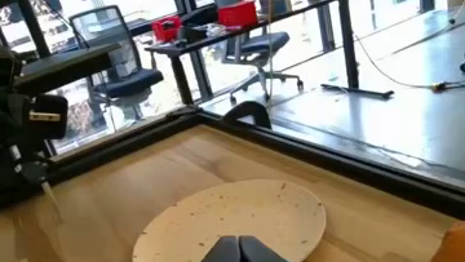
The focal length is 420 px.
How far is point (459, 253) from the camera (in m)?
0.294
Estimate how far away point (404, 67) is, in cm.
389.1
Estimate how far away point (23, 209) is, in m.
0.714
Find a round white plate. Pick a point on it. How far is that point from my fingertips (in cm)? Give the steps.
Where the fingertips would meet: at (239, 254), depth ≈ 10.9 cm
Round white plate: at (264, 208), depth ≈ 48.8 cm
Forward = object depth - fingertip depth = 48.8 - 10.9 = 37.9 cm
Right of the fingertips ≈ 6.5 cm
Down from the fingertips ≈ 1.1 cm
Straight-line distance = √(forward² + right² + down²) = √(37.9² + 6.5² + 1.1²) = 38.5 cm
